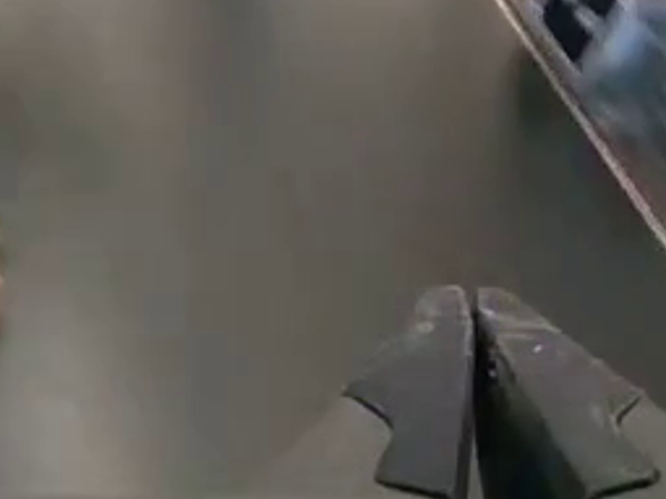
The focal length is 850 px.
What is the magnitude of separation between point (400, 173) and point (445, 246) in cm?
3.2

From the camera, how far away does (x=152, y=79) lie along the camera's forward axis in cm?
29.2

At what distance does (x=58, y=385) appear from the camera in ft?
0.73

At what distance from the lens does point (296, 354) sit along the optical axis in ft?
0.79

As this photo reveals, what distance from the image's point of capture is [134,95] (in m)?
0.29

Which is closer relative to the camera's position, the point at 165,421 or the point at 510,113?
the point at 165,421

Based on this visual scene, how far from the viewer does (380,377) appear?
0.257 ft

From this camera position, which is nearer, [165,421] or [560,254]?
[165,421]

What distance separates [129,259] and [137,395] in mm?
43

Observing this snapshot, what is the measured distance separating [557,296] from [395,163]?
7.0 cm

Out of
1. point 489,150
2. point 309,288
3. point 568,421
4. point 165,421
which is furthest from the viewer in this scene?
point 489,150

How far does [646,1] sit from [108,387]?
21.1 cm

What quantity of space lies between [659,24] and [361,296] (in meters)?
0.14

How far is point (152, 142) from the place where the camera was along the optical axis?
27.6 centimetres

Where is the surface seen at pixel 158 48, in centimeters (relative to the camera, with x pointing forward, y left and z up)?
(30.1, 6.1, 7.2)

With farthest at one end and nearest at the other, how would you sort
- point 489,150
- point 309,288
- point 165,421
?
point 489,150 → point 309,288 → point 165,421

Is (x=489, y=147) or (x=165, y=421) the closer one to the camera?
(x=165, y=421)

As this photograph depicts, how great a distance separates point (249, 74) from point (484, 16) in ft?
0.35

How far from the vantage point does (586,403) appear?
0.07 meters

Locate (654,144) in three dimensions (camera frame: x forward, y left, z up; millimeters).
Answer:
(301, -119, 38)

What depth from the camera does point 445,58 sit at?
32.2 cm

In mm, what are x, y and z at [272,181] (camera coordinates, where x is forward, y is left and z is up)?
(275, 19, 22)

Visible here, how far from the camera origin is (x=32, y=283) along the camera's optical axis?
9.46 inches
